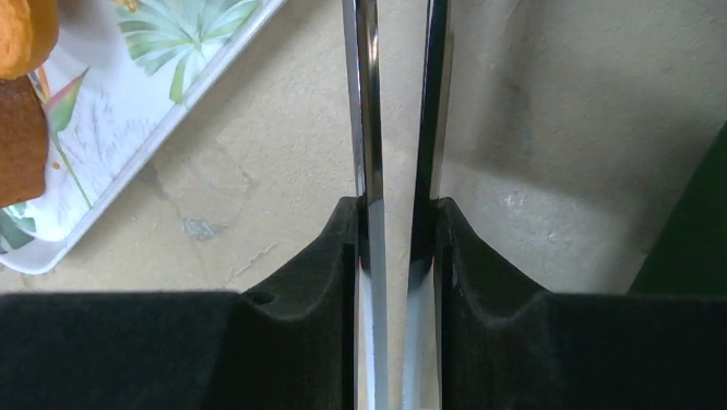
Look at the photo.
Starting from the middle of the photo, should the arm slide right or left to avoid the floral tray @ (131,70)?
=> right
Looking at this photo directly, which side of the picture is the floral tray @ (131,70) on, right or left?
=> left
